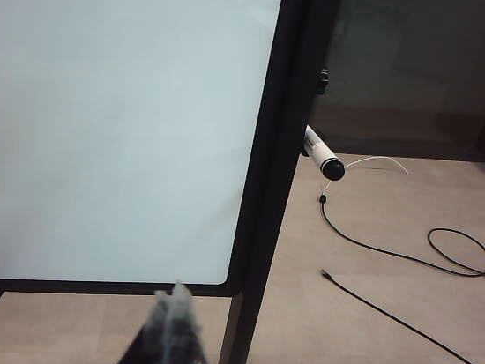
The black frame post, relative to the gripper: left side or right side? Reply in plain English.
Right, that's it.
The pen, relative to the gripper: left side or right side? Reply in plain English.
Right, that's it.
Advance the TCP 30cm along its approach direction: would it remain short of the pen?
Nope
